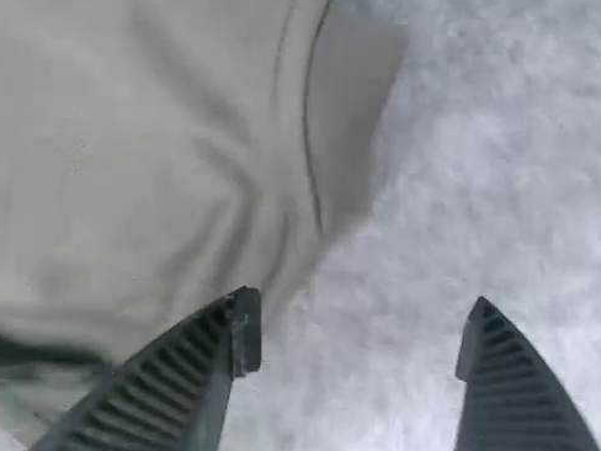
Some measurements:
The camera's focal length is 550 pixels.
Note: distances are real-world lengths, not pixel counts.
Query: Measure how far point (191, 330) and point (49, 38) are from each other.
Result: 93 millimeters.
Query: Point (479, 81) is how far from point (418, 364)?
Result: 106 millimeters.
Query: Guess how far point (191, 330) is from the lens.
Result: 112 millimeters.
